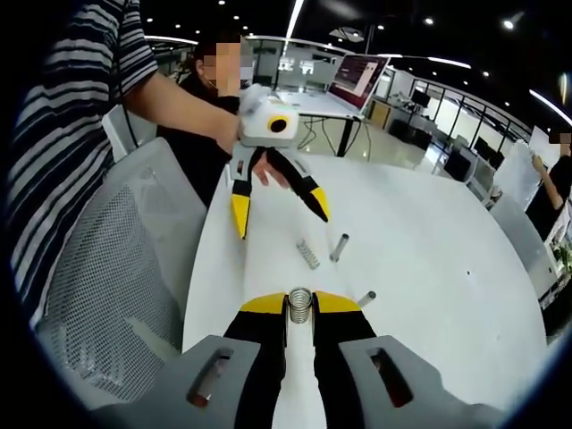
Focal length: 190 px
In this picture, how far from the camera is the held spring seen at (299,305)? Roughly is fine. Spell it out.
four inches
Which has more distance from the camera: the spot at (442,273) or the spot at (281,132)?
the spot at (442,273)
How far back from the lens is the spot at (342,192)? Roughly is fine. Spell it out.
eighteen inches
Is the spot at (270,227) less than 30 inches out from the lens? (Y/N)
Y
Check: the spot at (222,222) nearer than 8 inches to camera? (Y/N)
N
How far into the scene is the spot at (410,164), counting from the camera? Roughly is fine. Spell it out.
one hundred nineteen inches
